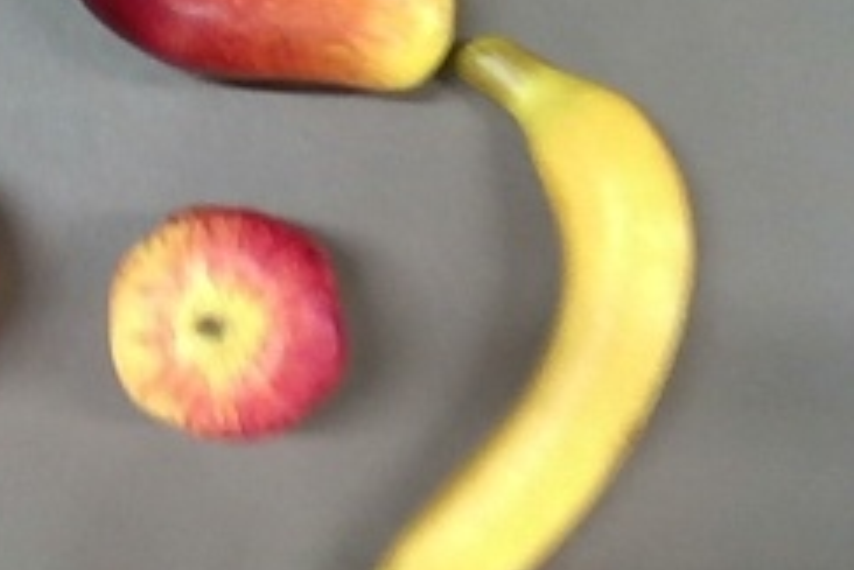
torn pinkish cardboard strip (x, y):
not in view
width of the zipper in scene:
no zipper in this image
can see the apple:
yes
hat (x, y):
not found
